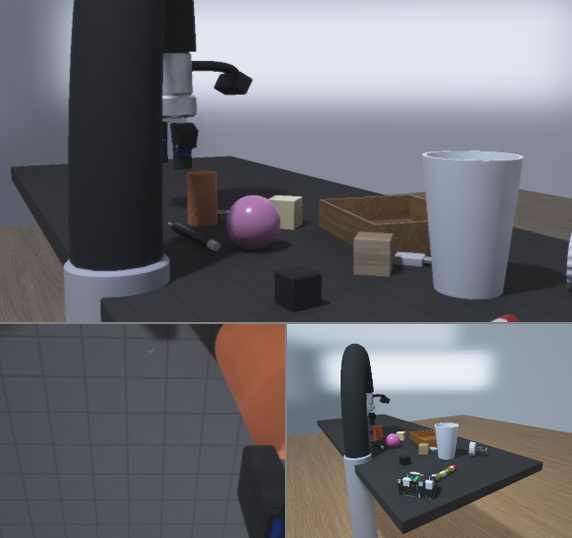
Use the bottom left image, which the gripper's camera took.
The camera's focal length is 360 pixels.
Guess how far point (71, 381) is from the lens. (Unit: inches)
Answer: 6.9 inches.
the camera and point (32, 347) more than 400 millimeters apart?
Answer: No.
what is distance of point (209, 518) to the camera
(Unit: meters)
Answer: 0.225 meters.
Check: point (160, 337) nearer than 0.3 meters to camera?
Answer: Yes.
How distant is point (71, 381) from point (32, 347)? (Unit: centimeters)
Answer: 2.4 centimeters.
